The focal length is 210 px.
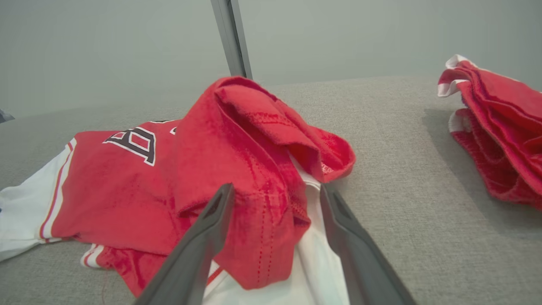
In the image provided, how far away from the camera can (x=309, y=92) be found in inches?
12.53

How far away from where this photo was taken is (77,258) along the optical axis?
15.2 cm

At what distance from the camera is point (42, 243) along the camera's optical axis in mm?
165

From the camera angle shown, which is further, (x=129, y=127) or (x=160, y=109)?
(x=160, y=109)

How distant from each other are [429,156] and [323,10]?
0.500 metres

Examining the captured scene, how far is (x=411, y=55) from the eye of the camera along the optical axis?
0.587m

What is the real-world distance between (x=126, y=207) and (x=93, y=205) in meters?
0.028

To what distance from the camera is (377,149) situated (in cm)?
20.2

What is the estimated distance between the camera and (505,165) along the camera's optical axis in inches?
5.89

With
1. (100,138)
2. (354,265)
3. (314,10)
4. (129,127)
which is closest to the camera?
(354,265)

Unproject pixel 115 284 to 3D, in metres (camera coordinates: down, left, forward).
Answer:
(0.090, 0.106, 0.136)

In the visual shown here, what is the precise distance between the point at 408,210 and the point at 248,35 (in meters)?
0.598

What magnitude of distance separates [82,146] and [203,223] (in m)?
0.230

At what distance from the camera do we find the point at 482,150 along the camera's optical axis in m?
0.173

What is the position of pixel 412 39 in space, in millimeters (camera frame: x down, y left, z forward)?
(-293, -366, 562)

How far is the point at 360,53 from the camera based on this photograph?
59.9cm

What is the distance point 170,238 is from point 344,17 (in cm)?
62.1

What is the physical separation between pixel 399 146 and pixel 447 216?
7.7cm

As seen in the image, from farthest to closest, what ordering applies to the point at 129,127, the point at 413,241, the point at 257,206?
1. the point at 129,127
2. the point at 413,241
3. the point at 257,206

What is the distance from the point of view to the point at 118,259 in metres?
0.136

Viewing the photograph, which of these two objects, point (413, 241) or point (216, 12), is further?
point (216, 12)

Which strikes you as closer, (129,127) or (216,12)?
(129,127)

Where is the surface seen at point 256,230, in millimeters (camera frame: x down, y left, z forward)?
(39, 7, 102)
